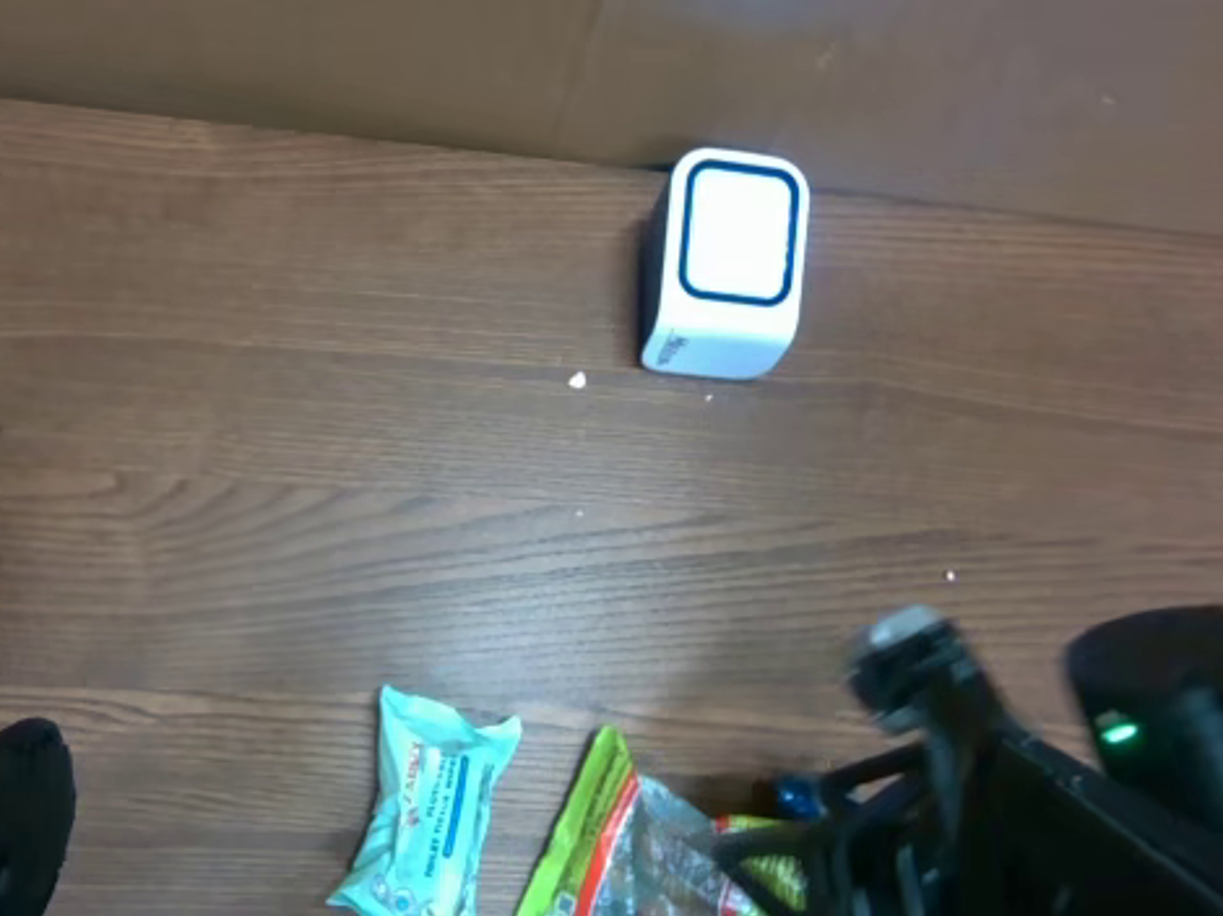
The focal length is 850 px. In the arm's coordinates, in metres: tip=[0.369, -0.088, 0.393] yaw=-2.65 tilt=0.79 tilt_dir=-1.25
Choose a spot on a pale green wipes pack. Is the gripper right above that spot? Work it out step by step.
Pale green wipes pack: at (407, 888)
Where the gripper would land: (382, 752)
Gap right in the picture ≈ 0.015 m
Gap up in the picture ≈ -0.065 m
Picture right, in the arm's axes = (cos(yaw), sin(yaw)) = (cos(-2.65), sin(-2.65)) = (-0.882, -0.472)
Picture up, in the arm's axes = (-sin(yaw), cos(yaw)) = (0.472, -0.882)
Move = gap right * picture right + gap up * picture up = 0.015 * (-0.882, -0.472) + (-0.065) * (0.472, -0.882) = (-0.044, 0.050) m
Goal = tip + move = (0.369, -0.088) + (-0.044, 0.050) = (0.325, -0.038) m
Distance to move = sqrt((-0.044)^2 + 0.050^2) = 0.067 m
Lined up (within 0.02 m)? 0.067 >= 0.02, so no
